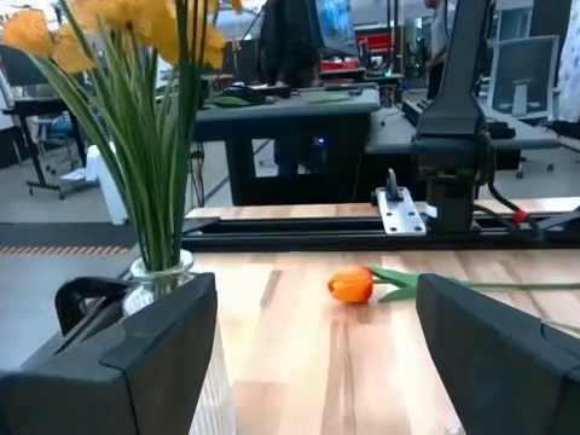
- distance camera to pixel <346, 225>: 0.5 m
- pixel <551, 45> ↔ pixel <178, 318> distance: 4.0 m
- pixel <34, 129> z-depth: 4.6 m
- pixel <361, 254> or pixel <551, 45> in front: Pixel <361, 254>
